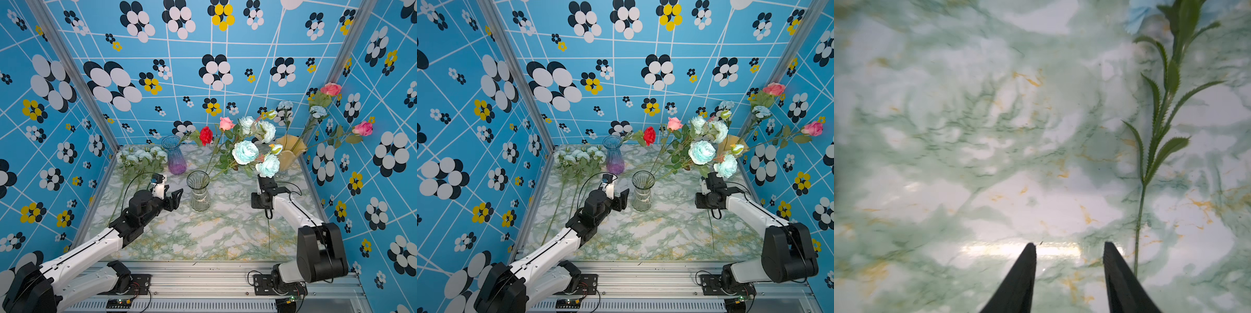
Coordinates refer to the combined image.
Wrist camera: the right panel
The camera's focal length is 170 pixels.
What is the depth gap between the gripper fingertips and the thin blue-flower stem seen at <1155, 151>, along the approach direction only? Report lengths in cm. approximately 7 cm
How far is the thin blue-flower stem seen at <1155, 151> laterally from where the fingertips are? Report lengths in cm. right: 7 cm
